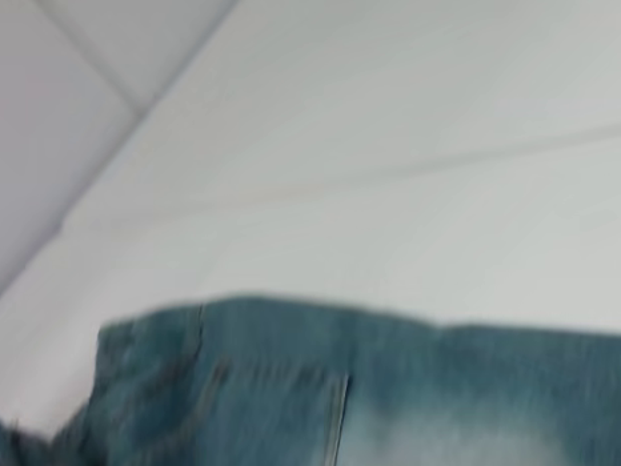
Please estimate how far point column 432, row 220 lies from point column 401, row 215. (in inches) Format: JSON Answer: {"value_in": 1.2}
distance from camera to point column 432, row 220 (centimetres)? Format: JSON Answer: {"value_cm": 48.1}
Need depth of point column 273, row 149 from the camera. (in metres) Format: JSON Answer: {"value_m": 0.728}
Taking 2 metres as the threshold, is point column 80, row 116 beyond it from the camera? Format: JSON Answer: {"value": false}
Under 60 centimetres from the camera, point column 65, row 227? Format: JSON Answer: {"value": false}
